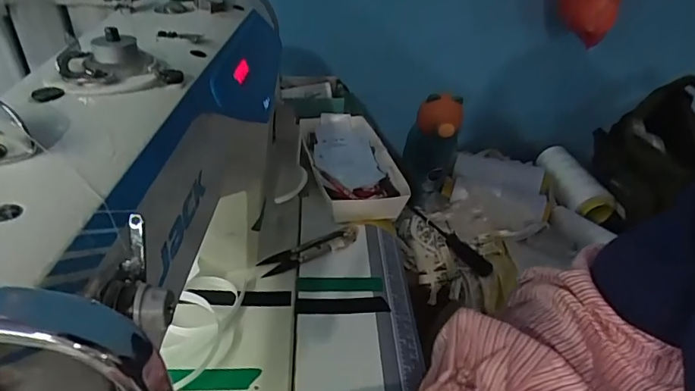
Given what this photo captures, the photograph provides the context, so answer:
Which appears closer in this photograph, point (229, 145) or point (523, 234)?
point (229, 145)

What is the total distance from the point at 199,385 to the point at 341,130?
38.7cm

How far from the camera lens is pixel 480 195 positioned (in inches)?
32.12

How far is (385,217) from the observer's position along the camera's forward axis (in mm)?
524

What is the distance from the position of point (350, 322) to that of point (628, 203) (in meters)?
0.63

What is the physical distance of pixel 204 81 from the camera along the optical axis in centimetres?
25.1

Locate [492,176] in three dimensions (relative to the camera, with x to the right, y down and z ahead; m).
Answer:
(0.266, -0.034, 0.870)

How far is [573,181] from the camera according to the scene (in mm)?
864

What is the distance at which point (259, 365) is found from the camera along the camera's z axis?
1.173 ft

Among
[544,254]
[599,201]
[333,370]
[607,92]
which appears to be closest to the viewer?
[333,370]

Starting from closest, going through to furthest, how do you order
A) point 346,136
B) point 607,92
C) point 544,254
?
point 346,136, point 544,254, point 607,92

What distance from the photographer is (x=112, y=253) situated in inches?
5.91

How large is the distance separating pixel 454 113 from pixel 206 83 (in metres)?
0.57

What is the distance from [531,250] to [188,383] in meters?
0.57

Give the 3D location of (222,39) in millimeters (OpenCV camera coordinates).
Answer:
(-94, -118, 358)

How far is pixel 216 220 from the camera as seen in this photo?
14.92 inches

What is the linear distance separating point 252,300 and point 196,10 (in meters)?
0.24

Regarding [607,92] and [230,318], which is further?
[607,92]

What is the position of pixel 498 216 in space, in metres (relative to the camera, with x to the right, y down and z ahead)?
(0.250, 0.034, 0.785)

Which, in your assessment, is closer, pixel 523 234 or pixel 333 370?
pixel 333 370

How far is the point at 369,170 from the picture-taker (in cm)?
57.4

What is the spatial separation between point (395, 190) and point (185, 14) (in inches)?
11.02

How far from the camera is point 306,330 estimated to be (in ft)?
1.28
